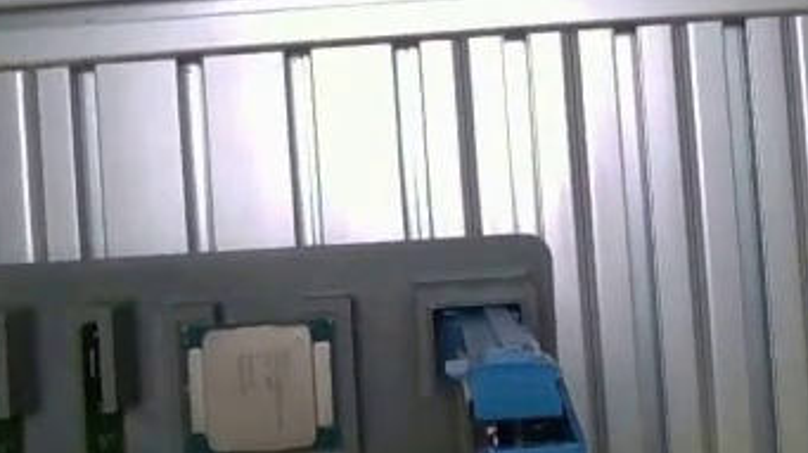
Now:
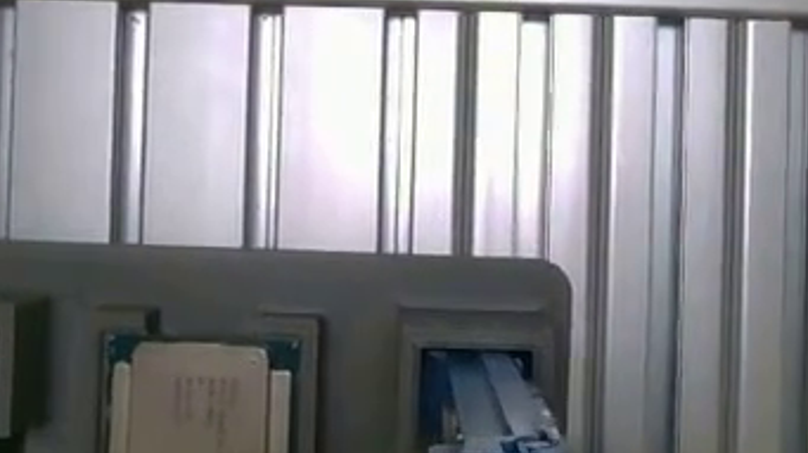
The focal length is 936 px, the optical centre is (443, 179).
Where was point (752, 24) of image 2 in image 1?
[691, 26]
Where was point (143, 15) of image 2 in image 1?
[197, 67]
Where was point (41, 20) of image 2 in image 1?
[115, 79]
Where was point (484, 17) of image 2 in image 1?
[472, 42]
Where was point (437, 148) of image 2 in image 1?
[442, 152]
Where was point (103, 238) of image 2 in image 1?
[182, 249]
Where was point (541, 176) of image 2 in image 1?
[532, 168]
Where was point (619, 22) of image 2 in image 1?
[583, 35]
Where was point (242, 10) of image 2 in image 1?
[277, 56]
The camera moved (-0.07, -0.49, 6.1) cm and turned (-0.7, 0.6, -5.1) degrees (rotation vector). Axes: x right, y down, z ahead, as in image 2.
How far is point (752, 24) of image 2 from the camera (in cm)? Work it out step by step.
In image 1: (691, 26)
Lens distortion: small
Corrected for the turn = (691, 26) rotated by (0.7, -0.6, 5.1) degrees = (694, 37)
Parallax in x = 694 - 752 = -58 px
Pixels from centre = 694 - 443 = 251 px
Depth = (focal length * move right - pixels from centre * move ahead) / parallax = (936 * (-0.07) - 251 * 6.1) / (-58) = (-65.52 - 1531.1) / (-58) = -1596.62 / (-58) = 27.5 cm
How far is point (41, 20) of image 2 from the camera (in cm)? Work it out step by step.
In image 1: (115, 79)
Lens distortion: small
Corrected for the turn = (115, 79) rotated by (0.7, -0.6, 5.1) degrees = (114, 38)
Parallax in x = 114 - 41 = 73 px
Pixels from centre = 114 - 443 = -329 px
Depth = (focal length * move right - pixels from centre * move ahead) / parallax = (936 * (-0.07) - (-329) * 6.1) / 73 = (-65.52 - (-2006.9)) / 73 = 1941.38 / 73 = 26.6 cm
